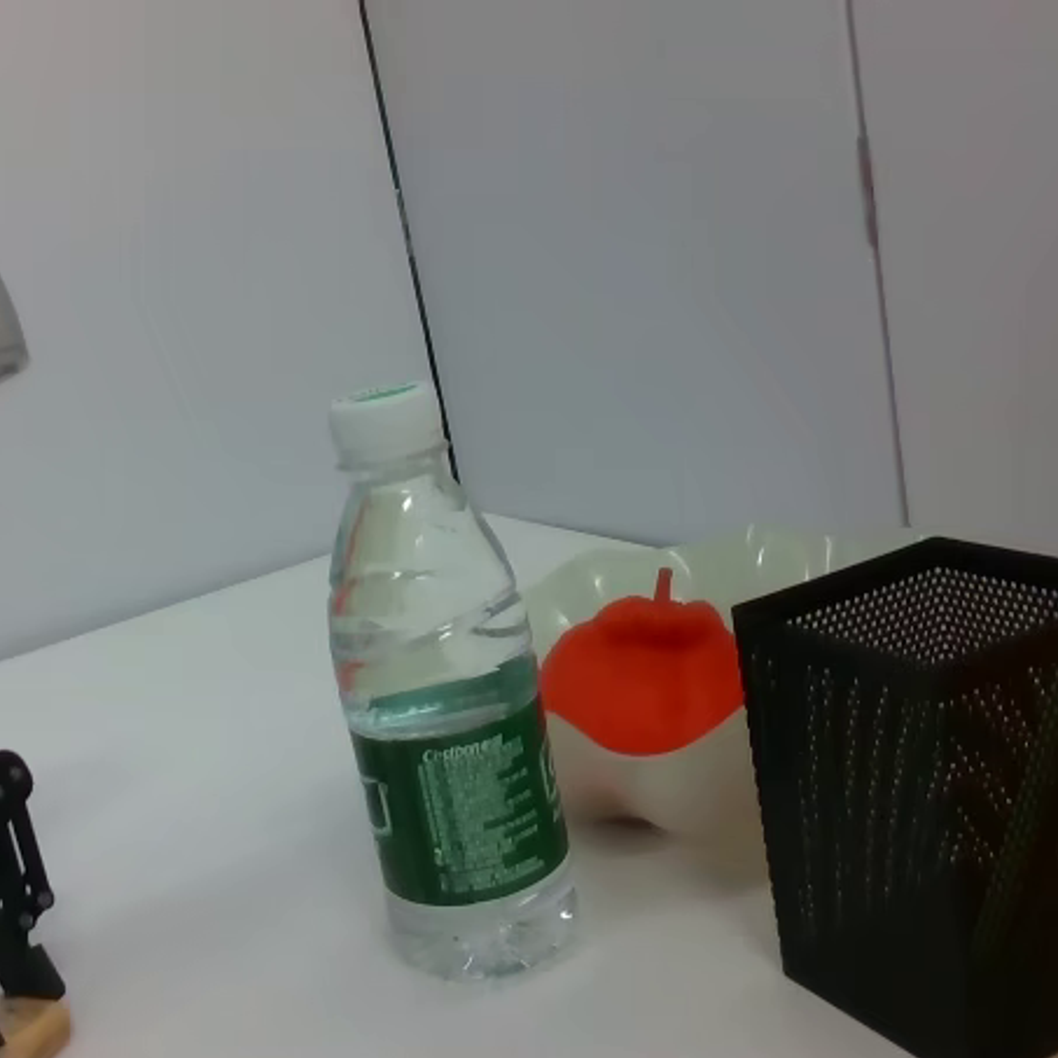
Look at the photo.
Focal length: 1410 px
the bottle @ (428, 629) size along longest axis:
177 mm.
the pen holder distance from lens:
312 mm.
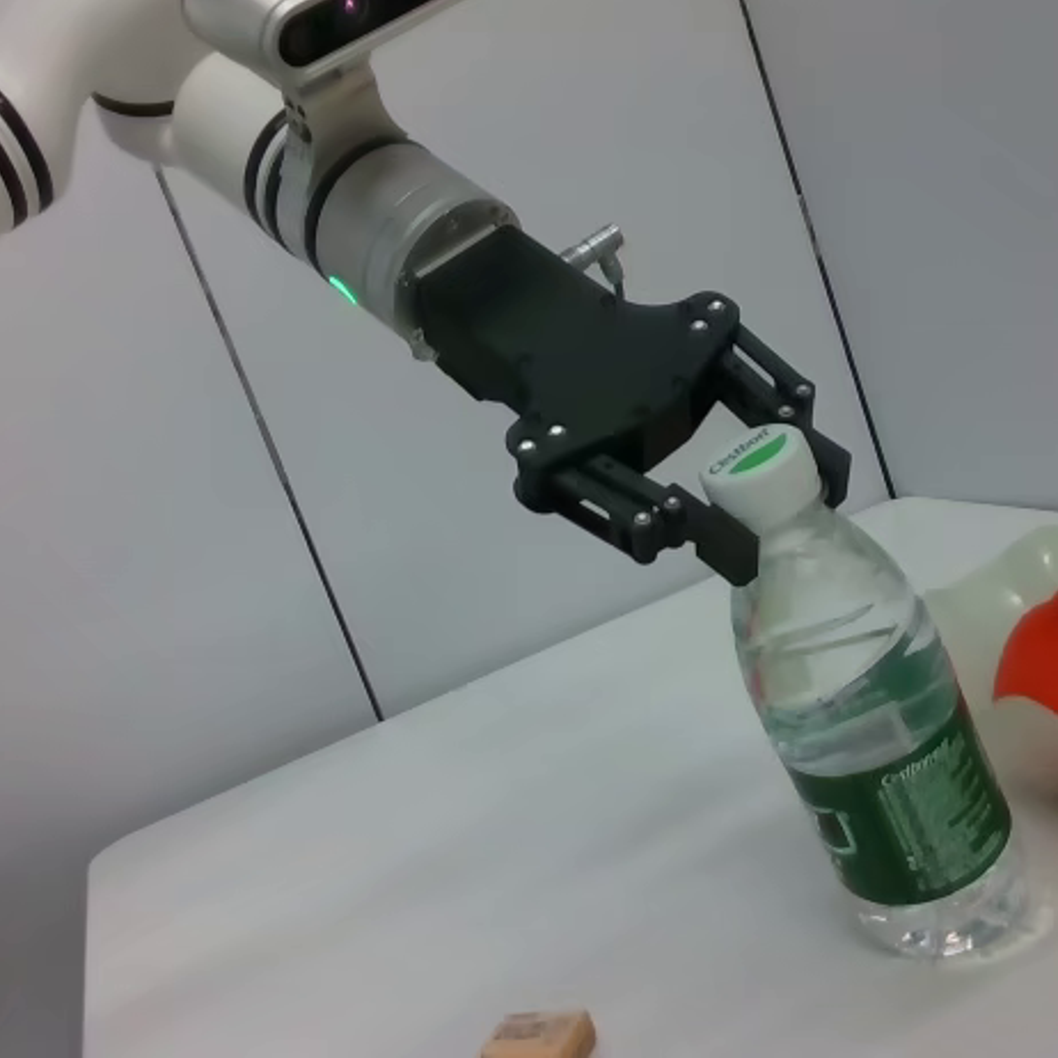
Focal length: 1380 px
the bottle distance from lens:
408 mm.
